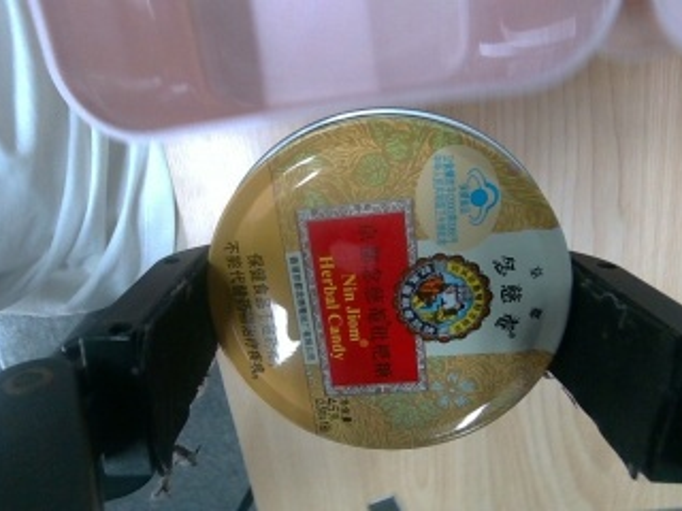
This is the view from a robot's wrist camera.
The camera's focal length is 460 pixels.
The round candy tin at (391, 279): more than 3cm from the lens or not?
Yes

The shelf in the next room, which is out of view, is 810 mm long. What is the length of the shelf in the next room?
810 mm

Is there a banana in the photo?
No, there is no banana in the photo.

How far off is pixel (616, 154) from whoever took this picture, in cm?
26.1

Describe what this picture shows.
A round gold tin of Nin Jiom Herbal Candy sits between two black gripper fingers above a light wooden surface, with a pink container nearby.

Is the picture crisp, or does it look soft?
It looks somewhat soft and grainy, though the larger lettering is still readable.

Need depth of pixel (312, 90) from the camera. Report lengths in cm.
24.8

